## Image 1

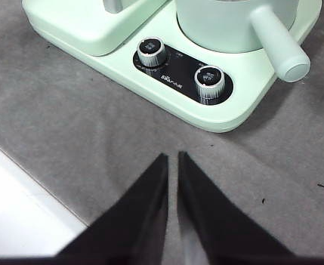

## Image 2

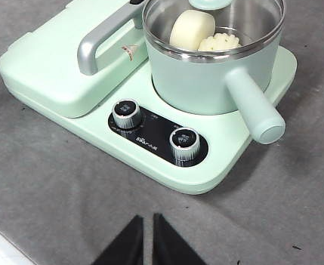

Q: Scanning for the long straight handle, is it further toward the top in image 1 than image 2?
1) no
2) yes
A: 2) yes
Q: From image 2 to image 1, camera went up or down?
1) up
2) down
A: 2) down
